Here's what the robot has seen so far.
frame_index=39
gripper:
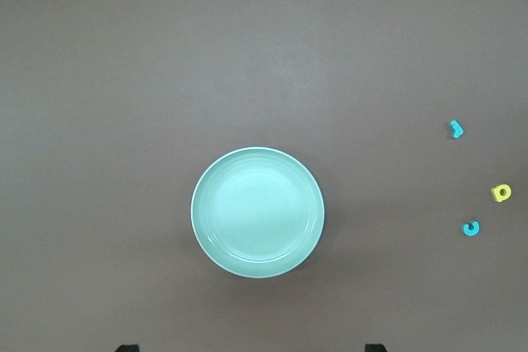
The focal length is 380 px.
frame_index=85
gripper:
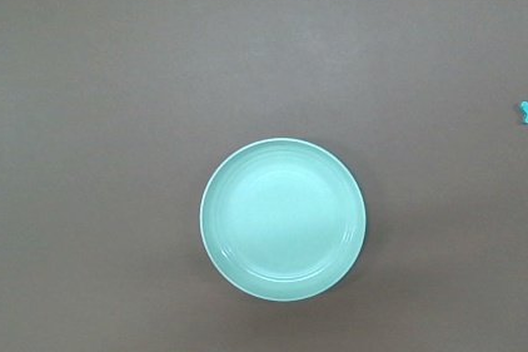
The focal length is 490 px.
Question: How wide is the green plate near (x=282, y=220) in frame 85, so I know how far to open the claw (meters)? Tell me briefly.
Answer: I'd estimate 0.199 meters.

